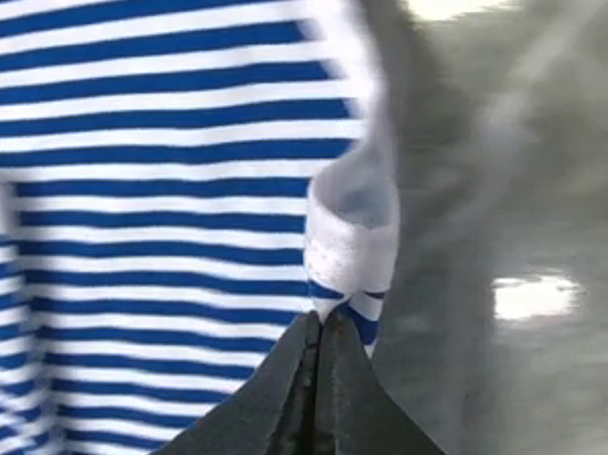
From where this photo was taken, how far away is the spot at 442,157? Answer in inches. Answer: Approx. 7.4 in.
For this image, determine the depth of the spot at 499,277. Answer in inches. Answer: Approx. 7.5 in.
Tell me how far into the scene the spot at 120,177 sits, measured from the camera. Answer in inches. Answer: Approx. 8.9 in.
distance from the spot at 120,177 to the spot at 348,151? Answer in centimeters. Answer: Approx. 7.2 cm.
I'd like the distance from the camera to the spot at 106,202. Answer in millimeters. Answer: Approx. 232 mm.
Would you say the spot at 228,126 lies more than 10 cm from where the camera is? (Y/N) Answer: Y.
